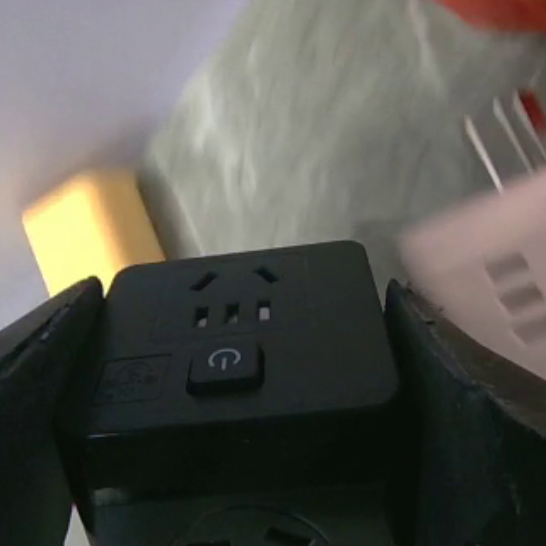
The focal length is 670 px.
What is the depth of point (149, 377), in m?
0.12
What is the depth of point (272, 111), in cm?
21.5
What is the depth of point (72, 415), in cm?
10.9
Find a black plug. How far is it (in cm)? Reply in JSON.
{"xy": [238, 412], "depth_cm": 10.6}
